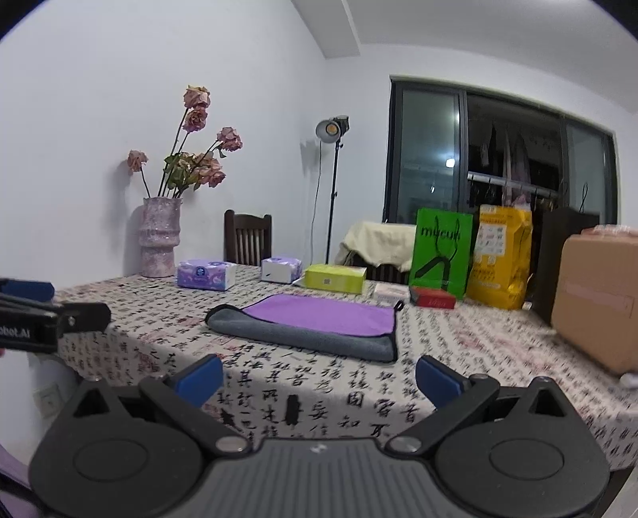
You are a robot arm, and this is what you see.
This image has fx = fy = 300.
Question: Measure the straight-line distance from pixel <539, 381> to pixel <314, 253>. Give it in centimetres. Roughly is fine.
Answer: 222 cm

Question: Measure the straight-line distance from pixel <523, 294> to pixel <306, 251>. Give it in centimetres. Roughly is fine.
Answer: 172 cm

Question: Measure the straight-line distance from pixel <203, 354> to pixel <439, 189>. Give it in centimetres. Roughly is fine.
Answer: 242 cm

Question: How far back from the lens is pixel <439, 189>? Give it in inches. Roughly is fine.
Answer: 90 in

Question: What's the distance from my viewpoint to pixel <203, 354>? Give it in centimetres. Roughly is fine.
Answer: 36 cm

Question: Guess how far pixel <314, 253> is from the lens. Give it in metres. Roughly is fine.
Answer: 2.27 m

